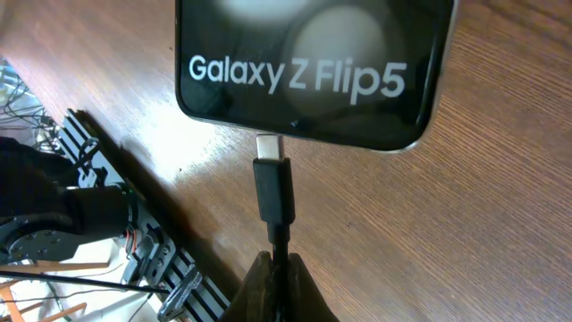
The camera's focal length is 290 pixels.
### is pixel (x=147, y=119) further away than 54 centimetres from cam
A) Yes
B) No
B

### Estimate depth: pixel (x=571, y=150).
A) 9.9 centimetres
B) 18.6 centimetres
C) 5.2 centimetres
B

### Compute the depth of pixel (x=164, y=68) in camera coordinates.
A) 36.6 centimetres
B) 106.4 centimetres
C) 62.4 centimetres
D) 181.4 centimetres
A

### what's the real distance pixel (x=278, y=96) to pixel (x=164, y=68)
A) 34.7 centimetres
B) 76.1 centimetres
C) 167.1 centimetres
A

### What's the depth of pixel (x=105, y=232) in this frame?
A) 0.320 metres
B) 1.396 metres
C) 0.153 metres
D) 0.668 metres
A

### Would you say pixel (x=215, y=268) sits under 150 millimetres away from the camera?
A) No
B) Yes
A

